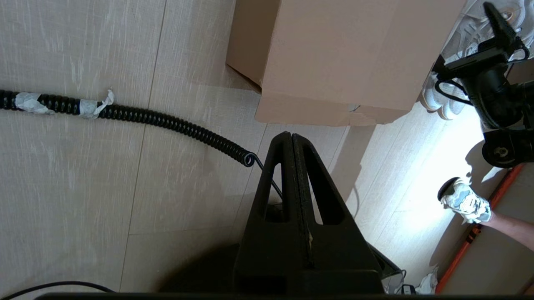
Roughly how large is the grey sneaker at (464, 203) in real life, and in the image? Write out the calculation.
Physical span ~ 20.0 cm
Opposite edges: (443, 185), (486, 221)
Span in pixels = sqrt((486 - 443)**2 + (221 - 185)**2) = 56 px
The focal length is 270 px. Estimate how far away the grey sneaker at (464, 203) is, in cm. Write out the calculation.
Distance from the camera = focal length * physical span / span in pixels = 270 * 20.0 / 56 = 96.4 cm
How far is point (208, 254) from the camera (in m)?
0.608
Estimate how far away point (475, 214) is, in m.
0.970
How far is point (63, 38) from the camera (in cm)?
33.0
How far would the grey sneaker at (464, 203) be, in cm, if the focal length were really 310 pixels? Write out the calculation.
Distance from the camera = focal length * physical span / span in pixels = 310 * 20.0 / 56 = 110.7 cm
